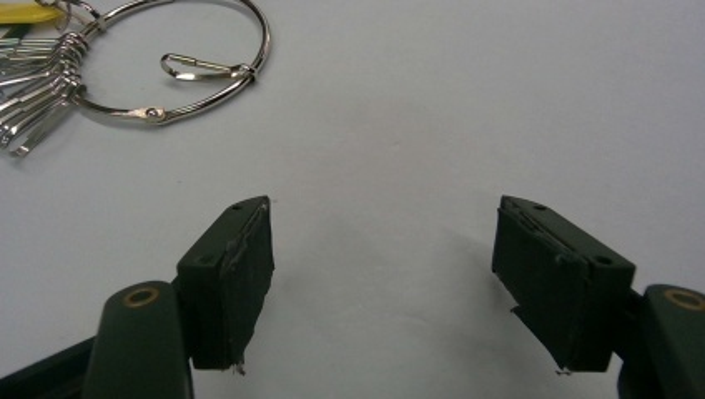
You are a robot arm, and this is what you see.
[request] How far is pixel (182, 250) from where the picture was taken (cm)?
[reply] about 11.8 cm
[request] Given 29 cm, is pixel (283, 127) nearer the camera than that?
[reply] yes
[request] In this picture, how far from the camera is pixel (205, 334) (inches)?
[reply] about 2.5 in
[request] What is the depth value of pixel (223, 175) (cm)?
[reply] about 13.1 cm
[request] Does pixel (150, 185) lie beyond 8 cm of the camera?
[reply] yes
